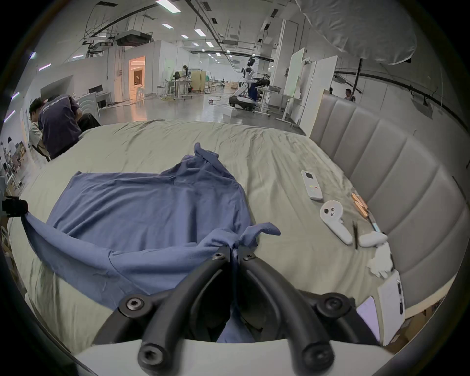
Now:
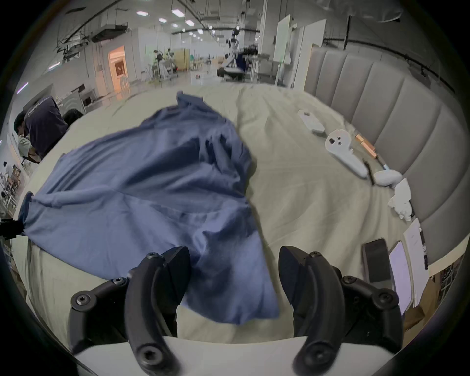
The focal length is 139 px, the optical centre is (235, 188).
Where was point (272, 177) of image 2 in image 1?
[270, 251]
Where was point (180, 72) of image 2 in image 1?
[194, 93]
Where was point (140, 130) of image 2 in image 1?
[161, 182]
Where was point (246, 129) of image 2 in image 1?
[254, 196]
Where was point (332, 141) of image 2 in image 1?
[326, 211]
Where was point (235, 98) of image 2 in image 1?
[246, 151]
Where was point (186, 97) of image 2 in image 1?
[203, 152]
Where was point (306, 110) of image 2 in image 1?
[309, 169]
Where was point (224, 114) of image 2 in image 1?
[236, 174]
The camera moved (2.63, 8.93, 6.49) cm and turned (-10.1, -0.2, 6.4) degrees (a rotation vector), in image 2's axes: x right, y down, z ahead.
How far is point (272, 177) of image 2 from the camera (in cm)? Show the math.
In image 1: (270, 251)
Lens distortion: too large to triangulate
Estimated depth ≈ 21.5 cm
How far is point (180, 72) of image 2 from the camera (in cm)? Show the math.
In image 1: (194, 93)
Lens distortion: too large to triangulate
Estimated depth ≈ 409.8 cm
